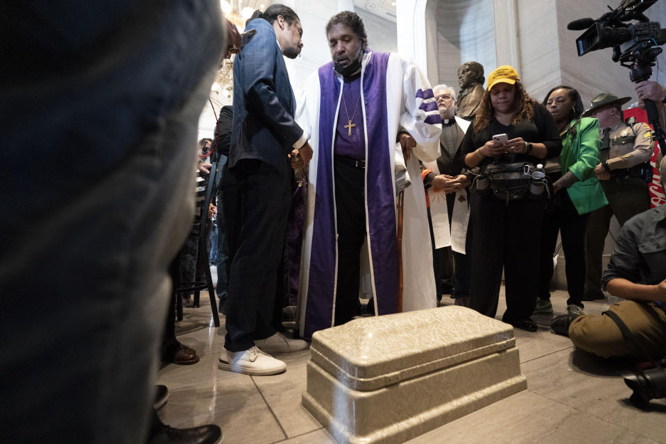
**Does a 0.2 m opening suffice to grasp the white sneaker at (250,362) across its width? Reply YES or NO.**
YES

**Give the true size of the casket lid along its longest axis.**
Approximately 0.7 m

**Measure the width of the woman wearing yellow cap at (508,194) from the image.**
Approximately 0.4 m

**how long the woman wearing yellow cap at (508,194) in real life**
Approximately 1.5 m

